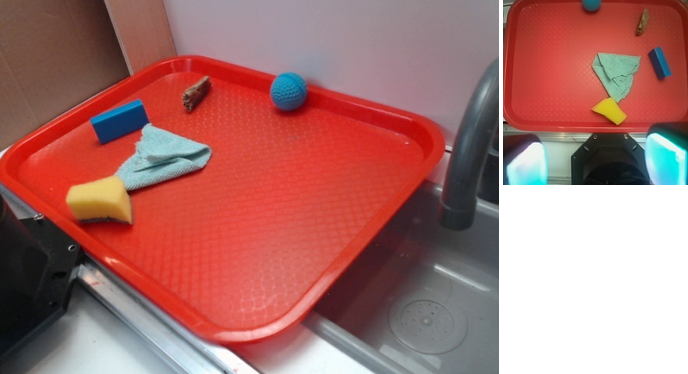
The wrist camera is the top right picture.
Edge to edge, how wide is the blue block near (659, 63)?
28 mm.
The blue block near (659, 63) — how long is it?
63 mm.
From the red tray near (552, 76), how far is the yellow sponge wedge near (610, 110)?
145 mm.
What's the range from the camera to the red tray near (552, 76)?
307 mm.
